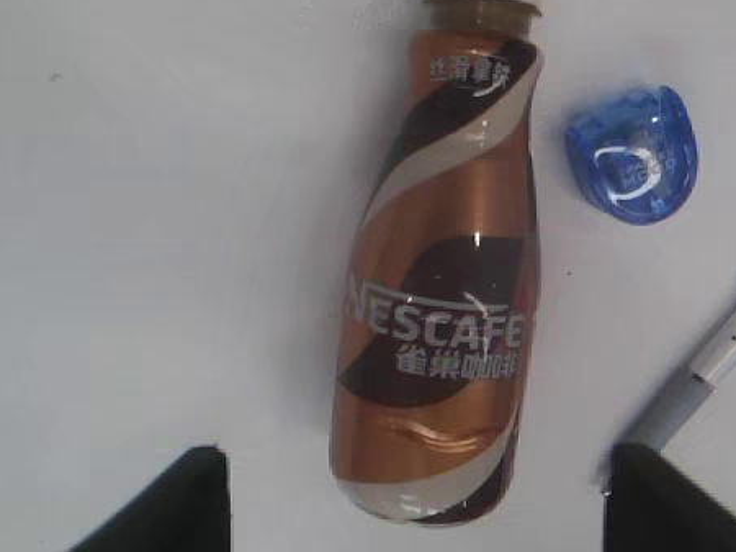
I want to know how far the spot at column 59, row 546 is from the camera. Roughly is fine. Don't use digits.
eleven inches
How far is the spot at column 596, row 138 to the spot at column 332, row 253? Roughly is fine. Don't use digits.
four inches
how far away is the spot at column 59, row 546 from the spot at column 347, row 102
Roughly is fine. Don't use digits.
seven inches
Are the camera and the spot at column 596, row 138 separated by more than 4.9 inches? (yes/no)
yes
